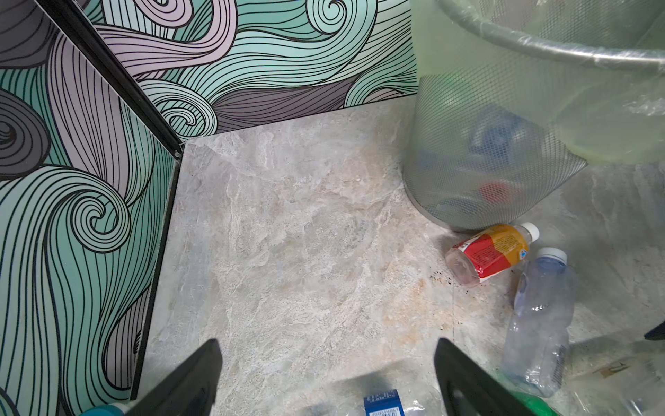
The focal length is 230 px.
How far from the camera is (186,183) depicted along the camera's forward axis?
49.9 centimetres

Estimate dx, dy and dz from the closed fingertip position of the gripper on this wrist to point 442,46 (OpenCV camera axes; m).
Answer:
(0.110, -0.199, 0.129)

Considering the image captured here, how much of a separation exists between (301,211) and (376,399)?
0.287 metres

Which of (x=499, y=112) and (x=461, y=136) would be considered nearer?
(x=499, y=112)

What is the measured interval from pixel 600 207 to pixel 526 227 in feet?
0.568

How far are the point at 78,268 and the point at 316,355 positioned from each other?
36.2 cm

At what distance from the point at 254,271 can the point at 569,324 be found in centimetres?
44.9

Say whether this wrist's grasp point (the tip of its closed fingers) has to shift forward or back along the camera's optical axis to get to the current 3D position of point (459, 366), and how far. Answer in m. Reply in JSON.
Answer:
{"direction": "back", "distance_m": 0.017}

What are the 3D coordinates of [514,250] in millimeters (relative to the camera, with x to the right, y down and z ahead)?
(262, 50, 327)

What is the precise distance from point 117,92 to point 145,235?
266 mm

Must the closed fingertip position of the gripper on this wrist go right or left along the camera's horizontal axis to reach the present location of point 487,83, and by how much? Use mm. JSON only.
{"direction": "right", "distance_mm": 141}

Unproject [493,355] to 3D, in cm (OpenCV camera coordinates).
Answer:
(22.1, 18.0, 31.1)

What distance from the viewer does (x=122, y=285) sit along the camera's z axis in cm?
39.3

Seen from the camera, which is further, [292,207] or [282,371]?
[292,207]

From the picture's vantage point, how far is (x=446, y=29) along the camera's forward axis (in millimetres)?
212

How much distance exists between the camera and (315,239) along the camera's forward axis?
0.412 m

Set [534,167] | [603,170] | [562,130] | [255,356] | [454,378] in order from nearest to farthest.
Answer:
[454,378]
[562,130]
[534,167]
[255,356]
[603,170]

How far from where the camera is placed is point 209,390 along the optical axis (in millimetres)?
83

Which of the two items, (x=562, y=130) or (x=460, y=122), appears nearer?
(x=562, y=130)

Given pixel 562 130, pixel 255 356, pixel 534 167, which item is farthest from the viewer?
pixel 255 356

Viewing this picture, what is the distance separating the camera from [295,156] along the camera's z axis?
0.507 metres

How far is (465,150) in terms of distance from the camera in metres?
0.271

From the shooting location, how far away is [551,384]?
0.929 feet

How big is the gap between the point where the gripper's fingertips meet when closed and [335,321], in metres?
0.273

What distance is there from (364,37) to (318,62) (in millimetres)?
107

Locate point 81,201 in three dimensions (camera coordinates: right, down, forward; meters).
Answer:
(-0.376, -0.015, 0.355)

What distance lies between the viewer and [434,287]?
0.358 metres
